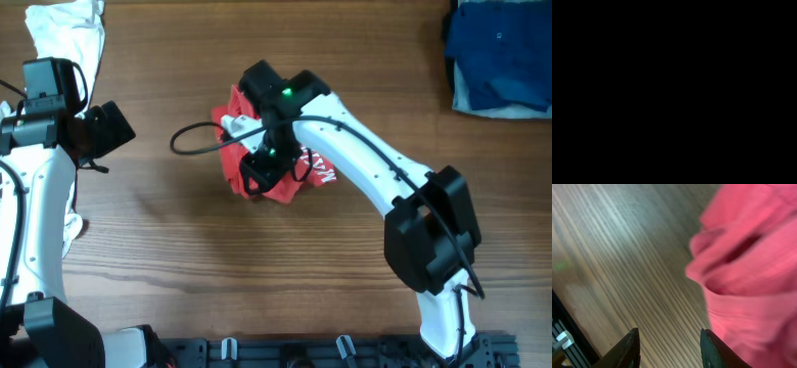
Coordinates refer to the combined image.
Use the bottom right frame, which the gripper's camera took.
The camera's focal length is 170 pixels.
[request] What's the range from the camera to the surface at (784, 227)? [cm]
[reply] 13.2cm
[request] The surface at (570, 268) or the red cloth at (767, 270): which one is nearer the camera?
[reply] The red cloth at (767, 270)
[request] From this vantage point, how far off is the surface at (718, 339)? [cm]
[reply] 7.7cm
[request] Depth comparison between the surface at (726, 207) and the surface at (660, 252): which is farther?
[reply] The surface at (660, 252)
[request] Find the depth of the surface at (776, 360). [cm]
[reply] 17.1cm
